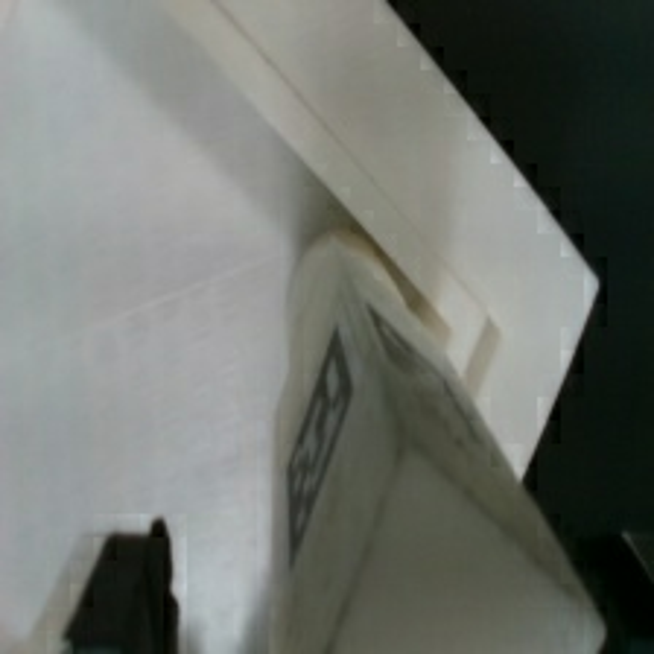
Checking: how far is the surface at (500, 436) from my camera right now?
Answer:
5.0 in
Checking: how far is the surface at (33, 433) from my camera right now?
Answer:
5.3 in
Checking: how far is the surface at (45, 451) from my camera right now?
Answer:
5.4 in
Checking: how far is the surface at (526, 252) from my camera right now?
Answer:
4.6 in
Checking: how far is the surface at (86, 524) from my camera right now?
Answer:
5.6 in
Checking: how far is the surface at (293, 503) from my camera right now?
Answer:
3.1 in
